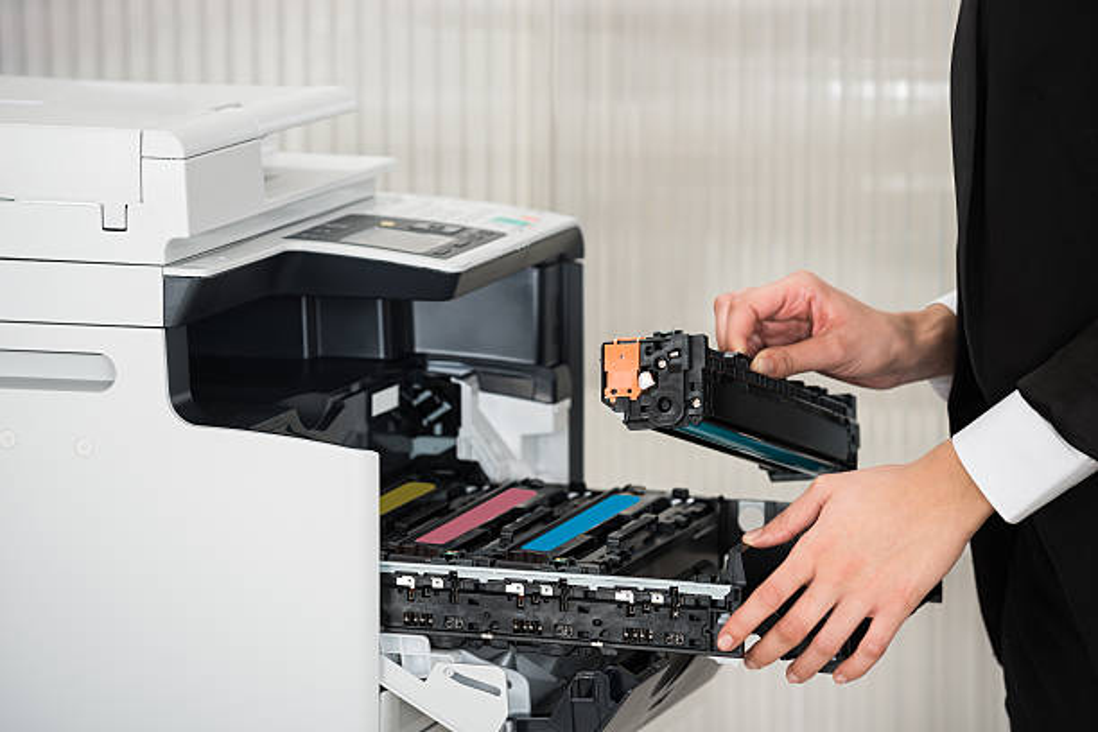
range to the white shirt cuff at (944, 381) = 56.7 inches
